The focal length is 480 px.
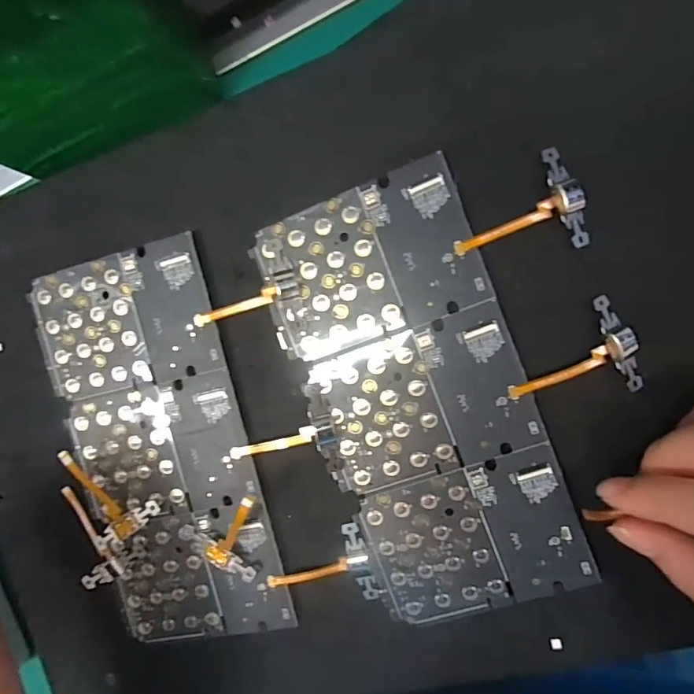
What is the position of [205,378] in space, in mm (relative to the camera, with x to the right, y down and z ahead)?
(-57, 13, 194)

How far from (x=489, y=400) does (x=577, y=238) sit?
0.065m

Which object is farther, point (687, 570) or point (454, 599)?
point (454, 599)

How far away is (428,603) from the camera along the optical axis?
0.612ft

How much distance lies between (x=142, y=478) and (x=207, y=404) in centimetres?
4.5

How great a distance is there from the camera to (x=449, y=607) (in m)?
0.185

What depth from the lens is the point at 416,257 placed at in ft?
0.569

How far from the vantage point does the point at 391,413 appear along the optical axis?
7.18 inches

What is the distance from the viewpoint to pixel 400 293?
0.176 meters

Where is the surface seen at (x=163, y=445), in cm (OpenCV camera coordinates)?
(-7.7, 4.1, 19.9)

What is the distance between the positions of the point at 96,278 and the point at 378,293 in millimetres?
116

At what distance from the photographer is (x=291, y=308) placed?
0.595 ft

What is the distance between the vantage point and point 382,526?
187 mm

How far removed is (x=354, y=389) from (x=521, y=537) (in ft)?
0.274

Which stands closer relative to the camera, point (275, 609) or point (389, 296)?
point (389, 296)

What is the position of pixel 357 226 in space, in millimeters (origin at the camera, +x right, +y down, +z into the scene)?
(4, -45, 176)

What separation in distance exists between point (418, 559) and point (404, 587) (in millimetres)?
13

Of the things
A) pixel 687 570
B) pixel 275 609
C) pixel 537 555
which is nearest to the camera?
pixel 687 570

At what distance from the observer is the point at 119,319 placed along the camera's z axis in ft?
0.643

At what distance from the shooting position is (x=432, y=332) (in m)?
0.176

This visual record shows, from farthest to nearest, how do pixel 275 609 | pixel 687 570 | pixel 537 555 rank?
pixel 275 609 > pixel 537 555 > pixel 687 570

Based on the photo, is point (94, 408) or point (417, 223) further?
point (94, 408)

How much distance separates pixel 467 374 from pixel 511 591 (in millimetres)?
85
